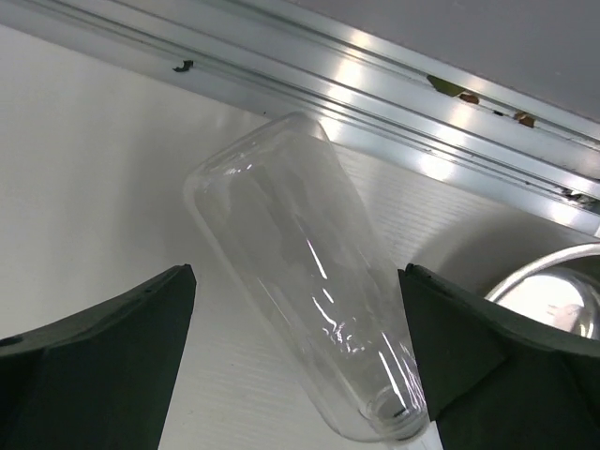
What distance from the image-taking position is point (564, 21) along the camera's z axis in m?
0.190

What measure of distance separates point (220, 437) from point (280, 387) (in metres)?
0.053

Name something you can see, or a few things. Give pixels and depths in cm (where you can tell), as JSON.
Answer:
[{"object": "metal rail", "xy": [375, 84], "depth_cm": 19.2}, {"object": "clear bottle", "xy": [309, 282]}]

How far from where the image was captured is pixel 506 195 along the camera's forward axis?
0.685ft

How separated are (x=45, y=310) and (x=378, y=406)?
0.207m

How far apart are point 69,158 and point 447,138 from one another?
0.203m

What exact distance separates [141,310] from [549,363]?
92 mm

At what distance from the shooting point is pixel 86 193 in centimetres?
19.5

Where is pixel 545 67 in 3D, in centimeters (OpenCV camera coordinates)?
(12.9, -8.6, 19.2)

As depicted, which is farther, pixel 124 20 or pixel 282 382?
pixel 282 382

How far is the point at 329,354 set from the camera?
219 mm

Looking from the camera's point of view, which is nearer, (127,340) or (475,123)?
(127,340)

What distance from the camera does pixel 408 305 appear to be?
0.140 m

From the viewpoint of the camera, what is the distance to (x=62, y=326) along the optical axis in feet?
0.272

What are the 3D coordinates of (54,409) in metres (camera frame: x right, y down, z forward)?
(-0.044, 0.032, 0.065)

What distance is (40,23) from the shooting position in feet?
0.600

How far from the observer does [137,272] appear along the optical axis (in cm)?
20.5
